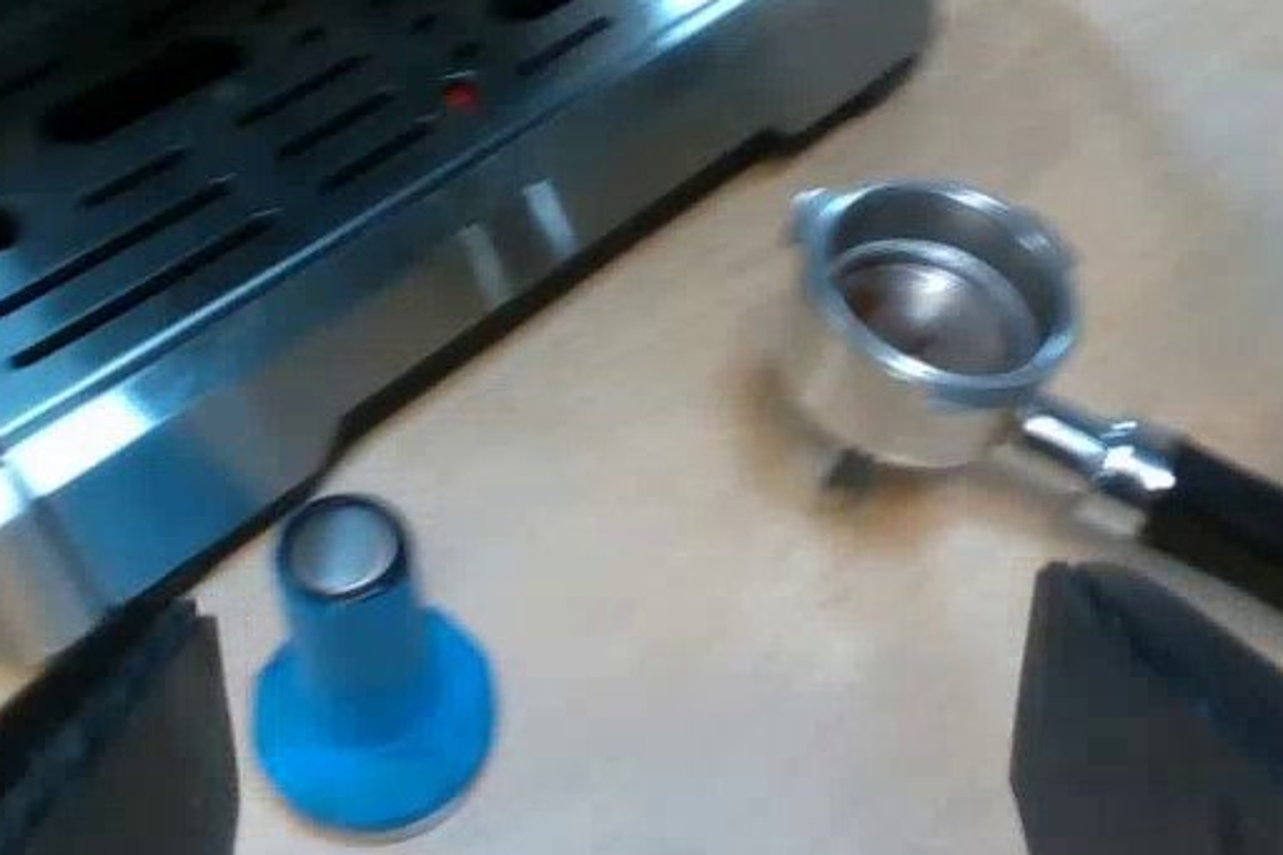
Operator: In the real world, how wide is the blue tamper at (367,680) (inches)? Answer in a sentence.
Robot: The width across the blue tamper at (367,680) works out to 2in.
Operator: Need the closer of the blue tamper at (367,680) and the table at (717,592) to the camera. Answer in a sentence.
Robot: Comparing the blue tamper at (367,680) with the table at (717,592), the nearer to the camera is the blue tamper.
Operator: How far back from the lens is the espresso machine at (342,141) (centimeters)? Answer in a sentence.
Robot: The espresso machine at (342,141) has a depth from the camera of 36cm.
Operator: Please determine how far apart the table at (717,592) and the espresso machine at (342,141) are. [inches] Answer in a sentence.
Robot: The Euclidean distance from the table at (717,592) to the espresso machine at (342,141) measures 5in.
